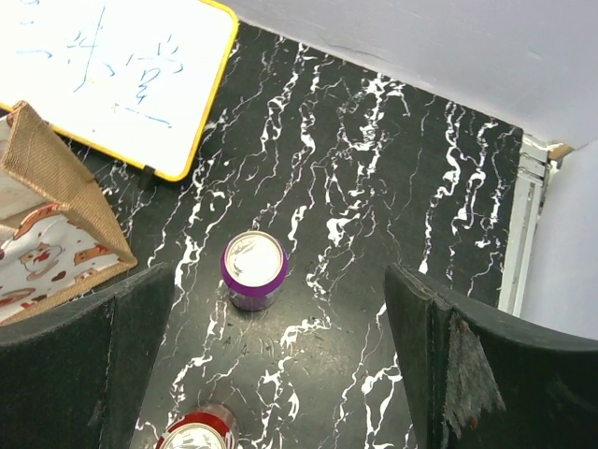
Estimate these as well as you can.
What's the remaining forward stroke to the purple can located at column 254, row 264? Roughly is fine. Spell it out.
Eleven centimetres.

Tell me how much farther the gripper must advance to line up with the bag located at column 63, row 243. Roughly is fine. Spell it out.
Thirteen centimetres.

How far is it from the fingertips to the red can located at column 208, row 427? Roughly is fine. Spell it out.
Twenty-one centimetres.

lateral offset of the bag from the gripper fingers? Roughly is fine. Spell it out.
Left twenty-one centimetres.

